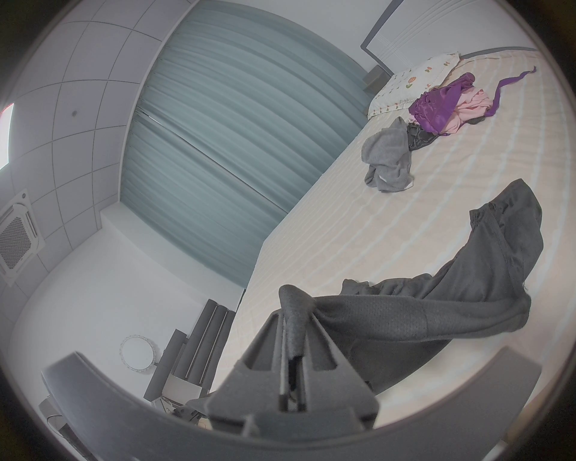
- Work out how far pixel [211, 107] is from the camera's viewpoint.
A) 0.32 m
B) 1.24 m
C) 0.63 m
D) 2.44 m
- B)
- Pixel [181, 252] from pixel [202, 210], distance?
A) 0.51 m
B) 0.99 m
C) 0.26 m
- B)
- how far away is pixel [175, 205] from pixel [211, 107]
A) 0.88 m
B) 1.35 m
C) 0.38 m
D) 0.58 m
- B)
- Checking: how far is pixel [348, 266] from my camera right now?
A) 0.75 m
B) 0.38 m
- B)
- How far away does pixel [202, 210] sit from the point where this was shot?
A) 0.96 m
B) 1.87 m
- B)
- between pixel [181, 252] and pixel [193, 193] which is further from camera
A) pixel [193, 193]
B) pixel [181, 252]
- B)
